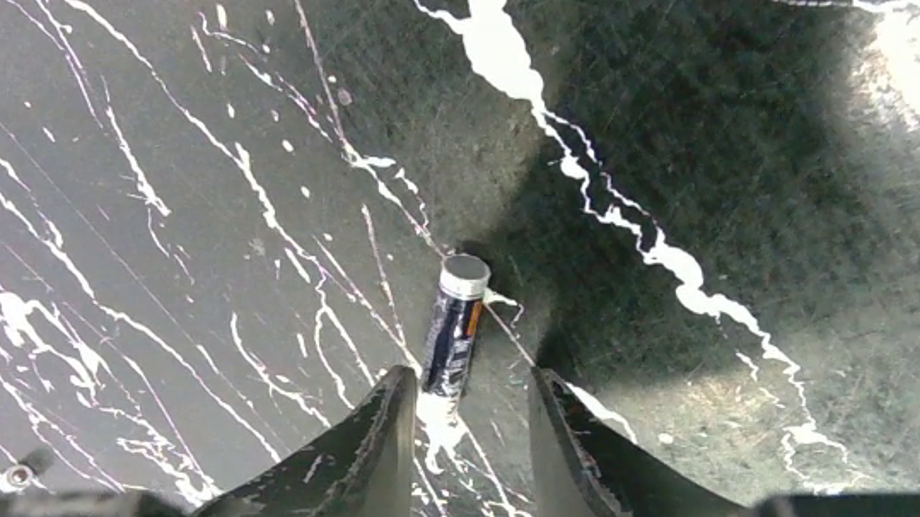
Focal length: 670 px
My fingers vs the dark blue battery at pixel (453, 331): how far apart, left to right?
Left by 0.5 centimetres.

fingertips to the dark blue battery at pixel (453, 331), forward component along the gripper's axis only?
0.7 centimetres.

